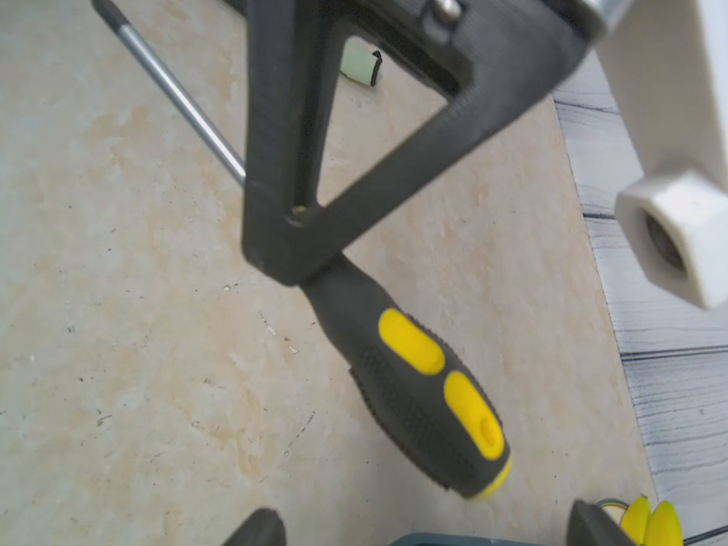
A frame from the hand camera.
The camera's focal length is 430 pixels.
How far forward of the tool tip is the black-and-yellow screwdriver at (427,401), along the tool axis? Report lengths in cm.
~1.5 cm
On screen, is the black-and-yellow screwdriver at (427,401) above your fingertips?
yes
